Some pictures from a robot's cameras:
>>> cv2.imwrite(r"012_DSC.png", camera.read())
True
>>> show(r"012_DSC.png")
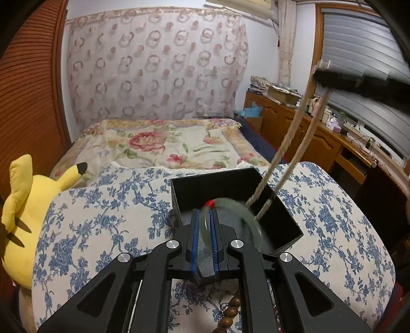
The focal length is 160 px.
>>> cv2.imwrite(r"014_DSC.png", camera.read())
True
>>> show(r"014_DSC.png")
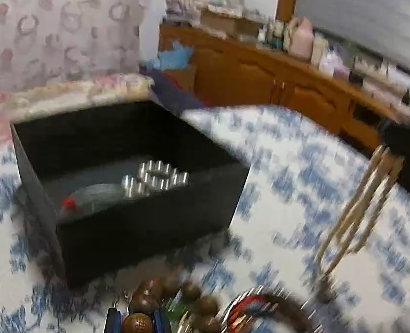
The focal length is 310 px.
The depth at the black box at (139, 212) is 16 centimetres.
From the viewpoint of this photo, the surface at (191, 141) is 24 centimetres away.
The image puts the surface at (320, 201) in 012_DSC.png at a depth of 27 centimetres.
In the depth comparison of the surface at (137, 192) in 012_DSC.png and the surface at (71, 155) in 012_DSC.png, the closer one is the surface at (137, 192) in 012_DSC.png.
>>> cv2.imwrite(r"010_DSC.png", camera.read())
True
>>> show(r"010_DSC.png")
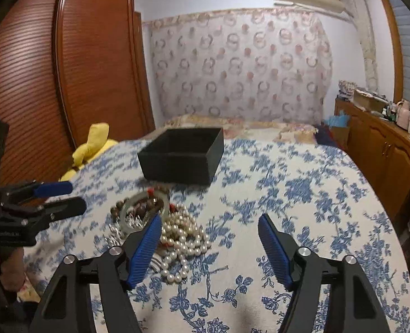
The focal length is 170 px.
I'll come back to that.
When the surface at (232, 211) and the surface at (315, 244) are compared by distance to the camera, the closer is the surface at (315, 244).
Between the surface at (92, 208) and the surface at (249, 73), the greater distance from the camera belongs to the surface at (249, 73).
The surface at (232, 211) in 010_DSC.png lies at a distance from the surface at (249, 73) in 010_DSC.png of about 204 centimetres.
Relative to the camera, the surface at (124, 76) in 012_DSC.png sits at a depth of 140 centimetres.
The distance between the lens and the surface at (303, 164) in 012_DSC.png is 39 centimetres.
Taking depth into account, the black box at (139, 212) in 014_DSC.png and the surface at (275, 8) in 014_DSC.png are 212 centimetres apart.
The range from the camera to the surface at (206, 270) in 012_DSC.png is 12 centimetres.
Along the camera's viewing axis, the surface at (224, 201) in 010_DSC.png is 24 centimetres out.
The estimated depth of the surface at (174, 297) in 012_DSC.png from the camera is 13 centimetres.
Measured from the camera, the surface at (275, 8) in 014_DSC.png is 187 centimetres away.
